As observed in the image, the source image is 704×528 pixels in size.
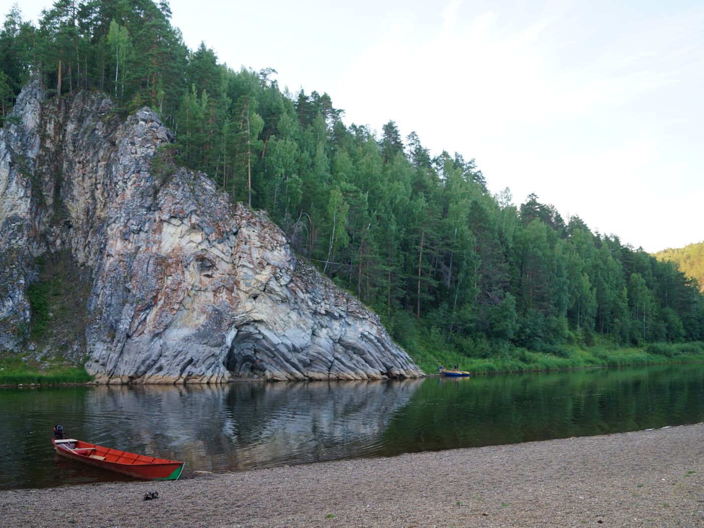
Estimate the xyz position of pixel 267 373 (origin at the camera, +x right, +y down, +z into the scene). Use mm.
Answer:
(-9031, 11667, 54704)

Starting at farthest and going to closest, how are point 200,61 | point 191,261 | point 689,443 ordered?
point 200,61, point 191,261, point 689,443

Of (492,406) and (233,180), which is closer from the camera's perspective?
(492,406)

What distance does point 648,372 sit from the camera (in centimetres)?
7622

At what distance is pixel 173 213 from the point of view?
51.3 m

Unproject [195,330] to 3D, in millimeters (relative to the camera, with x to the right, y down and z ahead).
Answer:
(-14787, 6228, 48415)

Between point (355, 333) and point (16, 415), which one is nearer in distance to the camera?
point (16, 415)

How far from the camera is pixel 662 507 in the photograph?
13.7 metres

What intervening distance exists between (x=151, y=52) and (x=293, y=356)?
3896 cm

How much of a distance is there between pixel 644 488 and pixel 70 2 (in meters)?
75.9

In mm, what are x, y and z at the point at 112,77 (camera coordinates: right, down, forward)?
(-29469, -22860, 63023)

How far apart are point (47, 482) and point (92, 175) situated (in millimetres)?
47375

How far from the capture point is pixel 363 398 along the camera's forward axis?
140 ft

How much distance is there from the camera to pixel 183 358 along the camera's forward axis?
48.3 m

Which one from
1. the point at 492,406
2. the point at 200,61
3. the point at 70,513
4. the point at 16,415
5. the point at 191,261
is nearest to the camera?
the point at 70,513

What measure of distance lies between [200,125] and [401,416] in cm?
4014

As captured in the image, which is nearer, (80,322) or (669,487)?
(669,487)

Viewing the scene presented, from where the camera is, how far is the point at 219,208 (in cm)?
5368

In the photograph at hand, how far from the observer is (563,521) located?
12.5 meters

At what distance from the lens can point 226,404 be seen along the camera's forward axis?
3689cm

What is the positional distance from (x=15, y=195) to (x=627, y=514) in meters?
62.9

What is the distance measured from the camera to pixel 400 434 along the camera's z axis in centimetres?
2820

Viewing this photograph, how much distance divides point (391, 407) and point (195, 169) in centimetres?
3378
